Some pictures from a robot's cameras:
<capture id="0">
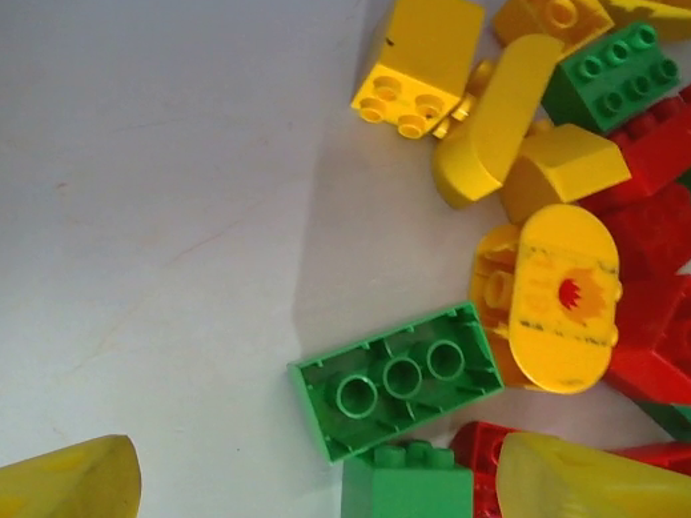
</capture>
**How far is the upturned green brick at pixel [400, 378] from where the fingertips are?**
8.7 centimeters.

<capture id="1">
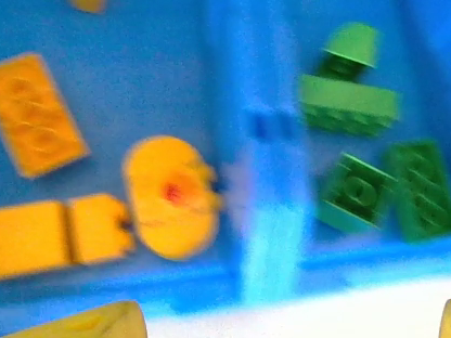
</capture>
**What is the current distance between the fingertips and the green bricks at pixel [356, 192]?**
14.9 centimeters.

